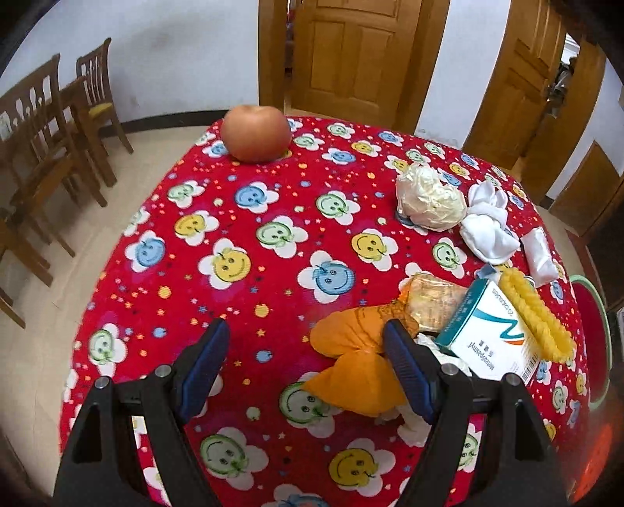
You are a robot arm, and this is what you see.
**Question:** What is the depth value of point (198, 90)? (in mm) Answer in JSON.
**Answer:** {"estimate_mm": 1171}

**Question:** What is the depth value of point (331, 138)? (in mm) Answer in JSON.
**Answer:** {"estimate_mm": 286}

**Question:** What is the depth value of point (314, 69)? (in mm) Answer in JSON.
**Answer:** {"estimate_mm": 1277}

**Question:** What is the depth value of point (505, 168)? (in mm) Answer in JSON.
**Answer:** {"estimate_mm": 1526}

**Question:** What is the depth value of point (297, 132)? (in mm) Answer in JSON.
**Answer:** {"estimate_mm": 288}

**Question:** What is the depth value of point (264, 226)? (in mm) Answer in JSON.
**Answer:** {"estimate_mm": 190}

